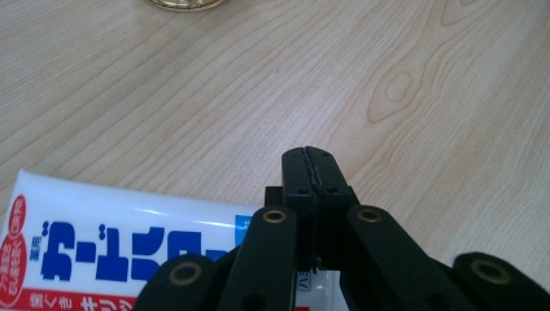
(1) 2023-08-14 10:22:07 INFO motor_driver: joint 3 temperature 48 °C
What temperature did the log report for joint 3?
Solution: 48 °C
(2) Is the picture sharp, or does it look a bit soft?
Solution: A bit soft and slightly grainy
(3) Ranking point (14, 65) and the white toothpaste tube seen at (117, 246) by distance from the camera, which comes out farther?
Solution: Point (14, 65)
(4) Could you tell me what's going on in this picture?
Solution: A black robotic gripper is held above a pale wood-grain surface, where a white tube with blue and red Japanese lettering lies beside it and part of a shiny gold-coloured item shows at the top edge.
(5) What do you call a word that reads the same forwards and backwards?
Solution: A palindrome
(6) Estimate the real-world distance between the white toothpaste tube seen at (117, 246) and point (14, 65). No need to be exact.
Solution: Approx. 121 mm
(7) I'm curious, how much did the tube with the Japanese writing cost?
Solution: I can't tell its price from the photo.
